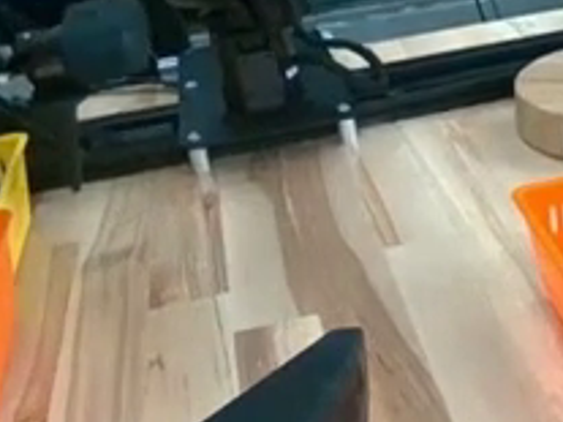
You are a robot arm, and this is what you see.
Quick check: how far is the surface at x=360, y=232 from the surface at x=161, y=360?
Approximately 0.140 m.
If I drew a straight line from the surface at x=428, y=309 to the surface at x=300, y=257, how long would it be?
Approximately 0.096 m.
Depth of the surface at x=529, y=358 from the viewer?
Approximately 0.399 m.
